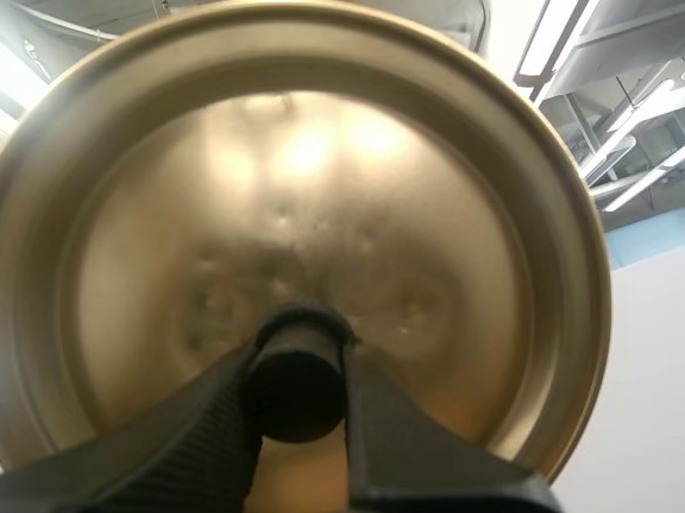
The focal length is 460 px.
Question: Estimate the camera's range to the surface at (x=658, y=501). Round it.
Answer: 0.42 m

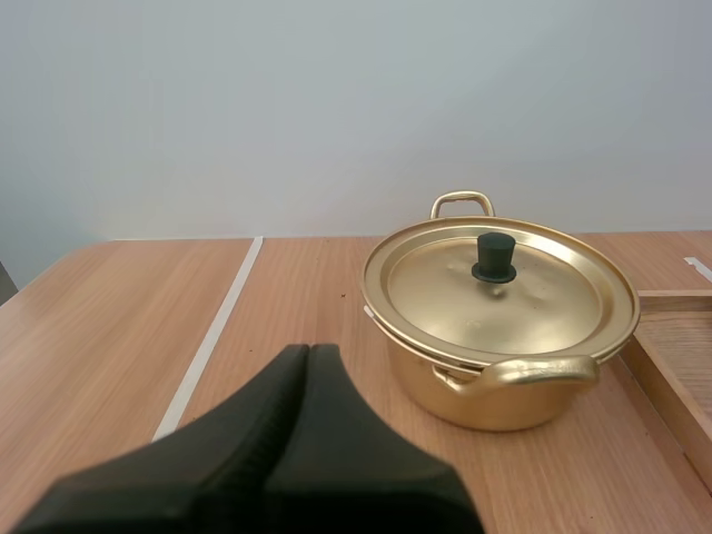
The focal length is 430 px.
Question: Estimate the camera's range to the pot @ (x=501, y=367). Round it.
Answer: 0.20 m

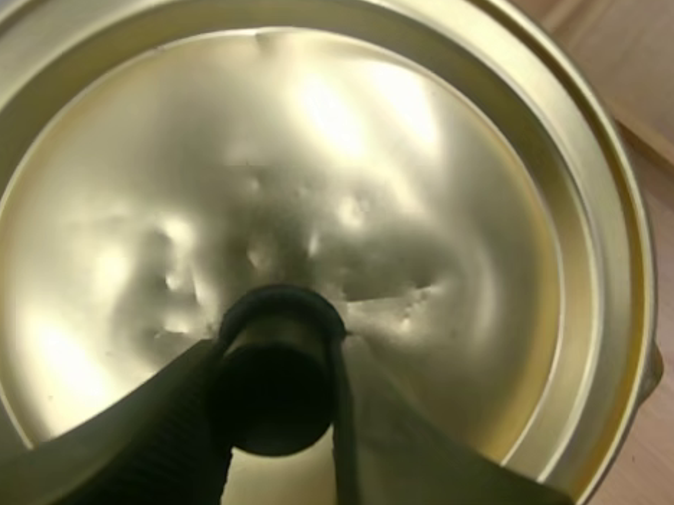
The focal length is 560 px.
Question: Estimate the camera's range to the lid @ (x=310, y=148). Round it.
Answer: 0.14 m

